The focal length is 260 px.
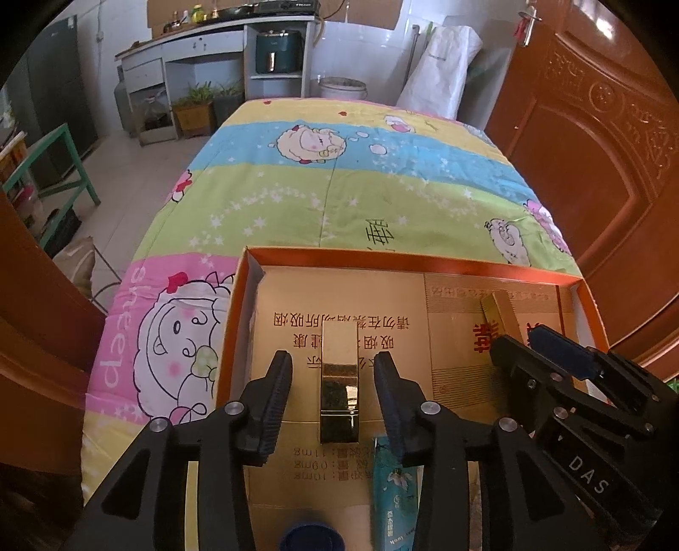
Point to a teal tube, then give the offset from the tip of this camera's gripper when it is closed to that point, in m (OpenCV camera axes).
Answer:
[392,491], offset (0.028, 0.061, -0.036)

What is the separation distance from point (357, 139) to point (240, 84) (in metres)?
1.446

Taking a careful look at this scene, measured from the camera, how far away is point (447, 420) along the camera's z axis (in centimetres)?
6.9

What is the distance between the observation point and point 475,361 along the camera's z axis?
0.144 metres

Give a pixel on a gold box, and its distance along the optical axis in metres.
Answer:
[339,375], 0.116 metres

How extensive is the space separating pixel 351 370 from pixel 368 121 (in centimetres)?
36.6

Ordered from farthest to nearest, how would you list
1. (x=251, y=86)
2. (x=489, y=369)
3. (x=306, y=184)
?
1. (x=251, y=86)
2. (x=306, y=184)
3. (x=489, y=369)

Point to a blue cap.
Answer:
(315,538)

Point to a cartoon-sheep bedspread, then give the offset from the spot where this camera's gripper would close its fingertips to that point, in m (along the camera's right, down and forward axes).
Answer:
[339,190], offset (0.005, -0.126, 0.099)

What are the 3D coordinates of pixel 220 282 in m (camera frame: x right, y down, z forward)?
(-0.078, -0.005, 0.165)

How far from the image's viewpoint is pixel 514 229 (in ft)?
0.774

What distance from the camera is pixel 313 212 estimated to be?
0.689 feet

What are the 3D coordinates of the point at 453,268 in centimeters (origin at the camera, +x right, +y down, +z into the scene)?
(7.9, -1.4, 16.2)

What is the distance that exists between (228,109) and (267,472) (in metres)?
1.686

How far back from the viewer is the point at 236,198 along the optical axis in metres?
0.214

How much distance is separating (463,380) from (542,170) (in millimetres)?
742

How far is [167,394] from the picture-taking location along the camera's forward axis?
121 millimetres

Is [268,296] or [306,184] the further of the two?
[306,184]

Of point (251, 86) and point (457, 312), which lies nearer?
point (457, 312)

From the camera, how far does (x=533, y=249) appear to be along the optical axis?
22.4 centimetres

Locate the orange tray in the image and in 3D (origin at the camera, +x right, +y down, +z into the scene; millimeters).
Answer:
(407, 257), at (44, -20, 153)

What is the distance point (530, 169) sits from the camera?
555 millimetres
